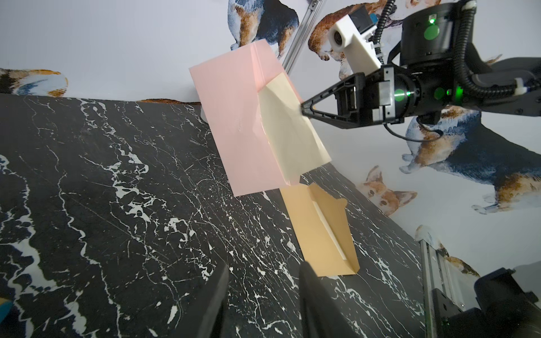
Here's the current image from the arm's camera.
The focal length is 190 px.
### Give the 3D distance separating the cream sheet seen at (288,129) and the brown envelope seen at (319,231). Measure in inches. Round it.
9 in

### Guess how far pixel (77,184) is from the lens. Measure in inches. Round it.
10 in

### Length of the straight line joining pixel (40,322) and pixel (432,232)? Measure in inches. Round it.
33 in

### Can you tell how much farther the camera is from pixel (200,180) than from pixel (465,15)? Measure in inches. Round it.
5 in

### What's the camera's distance to the cream sheet seen at (288,129)? Measure in inches. Round it.
10 in

### What's the range from the camera to the brown envelope seen at (319,231)? Measure in inches. Round it.
16 in

